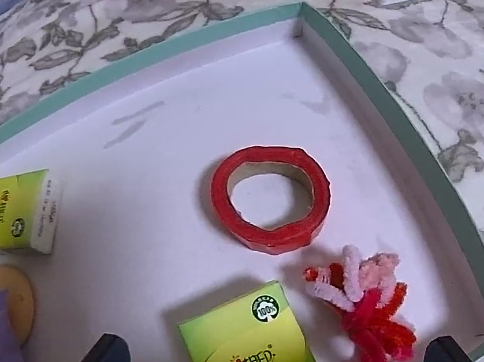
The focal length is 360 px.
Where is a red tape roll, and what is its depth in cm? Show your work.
Location: (253, 161)
Endpoints: (210, 199), (329, 202)
Apparent span = sqrt((329 - 210)^2 + (202 - 199)^2) = 119 px
Actual span: about 5.6 cm
Distance = focal length * actual span / apparent span = 360 * 5.6 / 119 = 16.9 cm
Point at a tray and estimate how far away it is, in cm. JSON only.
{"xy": [134, 140], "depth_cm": 19.7}
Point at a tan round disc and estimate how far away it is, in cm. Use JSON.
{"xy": [8, 278], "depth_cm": 15.7}
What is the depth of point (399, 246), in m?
0.168
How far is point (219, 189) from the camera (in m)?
0.167
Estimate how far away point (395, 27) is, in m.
0.228
